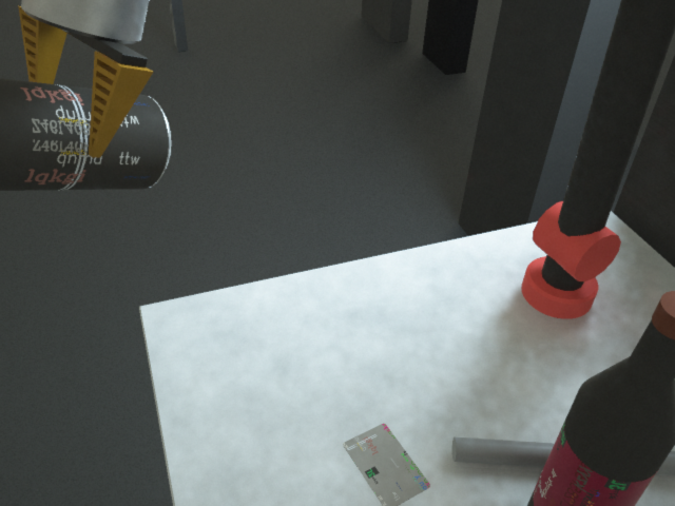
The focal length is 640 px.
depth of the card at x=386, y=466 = 25.8 in.
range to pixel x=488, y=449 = 25.5 in.
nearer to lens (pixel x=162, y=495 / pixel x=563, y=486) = Pixel x=563, y=486.
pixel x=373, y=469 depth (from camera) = 25.7 in.
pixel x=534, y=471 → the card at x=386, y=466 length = 6.0 in.
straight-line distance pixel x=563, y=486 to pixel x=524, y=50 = 57.6 in.
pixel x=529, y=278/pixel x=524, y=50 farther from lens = Pixel x=524, y=50.
